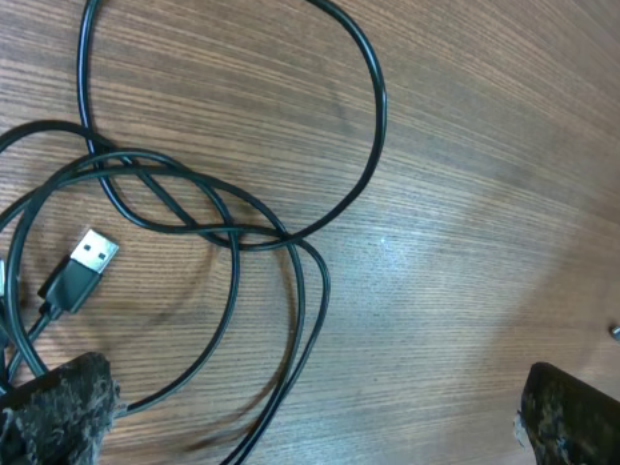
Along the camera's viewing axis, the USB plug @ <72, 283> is 0.16 metres out.
